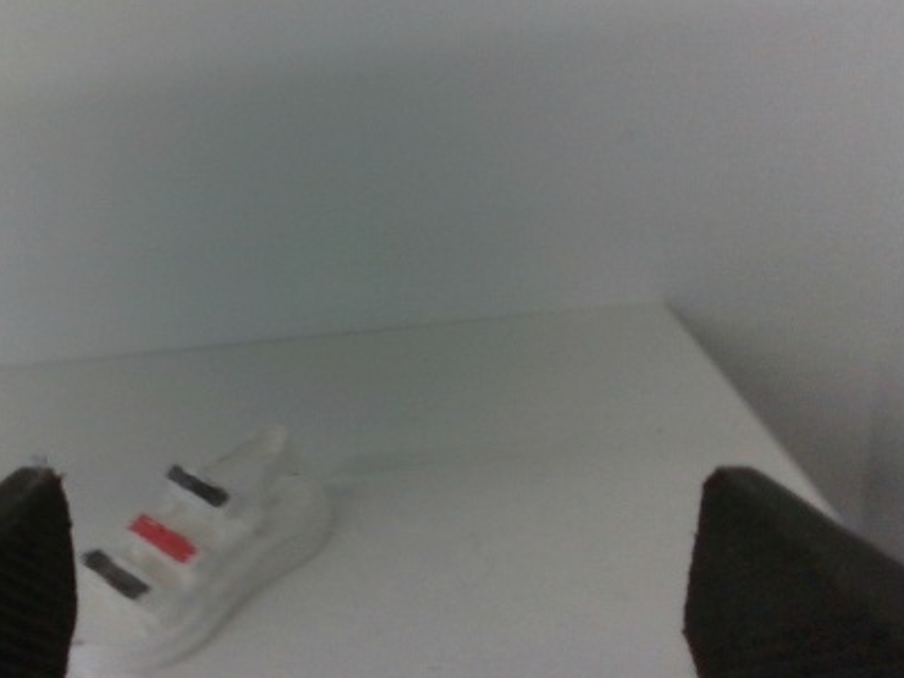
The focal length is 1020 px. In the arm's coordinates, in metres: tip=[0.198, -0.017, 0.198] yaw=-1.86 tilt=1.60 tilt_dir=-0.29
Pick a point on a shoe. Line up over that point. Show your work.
Shoe: pixel (199, 555)
Going straight down, the gripper lands: below the picture
Gap right in the picture ≈ -0.077 m
Gap up in the picture ≈ 0.252 m
Picture right, in the arm's axes = (cos(yaw), sin(yaw)) = (cos(-1.86), sin(-1.86)) = (-0.285, -0.958)
Picture up, in the arm's axes = (-sin(yaw), cos(yaw)) = (0.958, -0.285)
Move = gap right × picture right + gap up × picture up = -0.077 × (-0.285, -0.958) + 0.252 × (0.958, -0.285) = (0.263, 0.002) m
Goal = tip + move = (0.198, -0.017) + (0.263, 0.002) = (0.461, -0.015) m
Length of the move = √(0.263² + 0.002²) = 0.263 m
Lined up before the move (within 0.02 m)? 0.263 ≥ 0.02, so no
